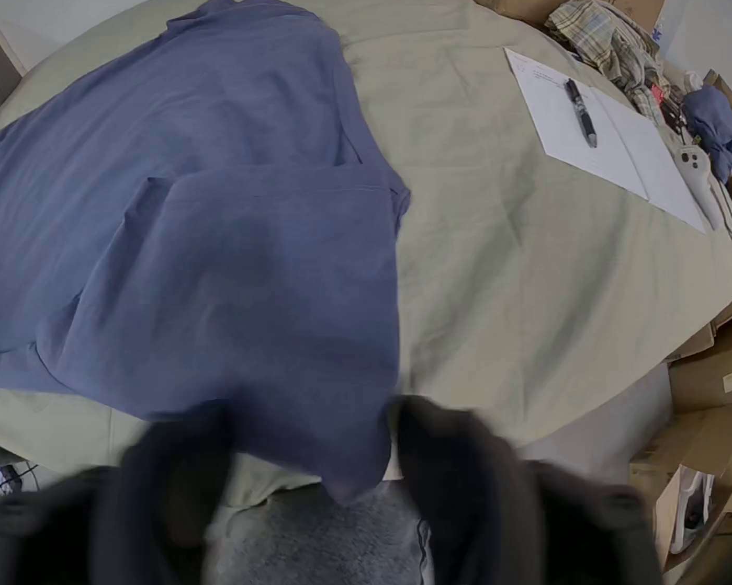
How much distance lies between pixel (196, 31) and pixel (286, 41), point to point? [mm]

157 mm

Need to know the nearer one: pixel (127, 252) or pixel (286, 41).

Pixel (127, 252)

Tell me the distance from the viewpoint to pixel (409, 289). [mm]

158 mm

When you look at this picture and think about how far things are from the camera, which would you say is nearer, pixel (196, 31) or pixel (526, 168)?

Pixel (526, 168)

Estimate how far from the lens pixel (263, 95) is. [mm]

209 mm

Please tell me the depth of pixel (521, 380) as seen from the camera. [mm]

146 mm

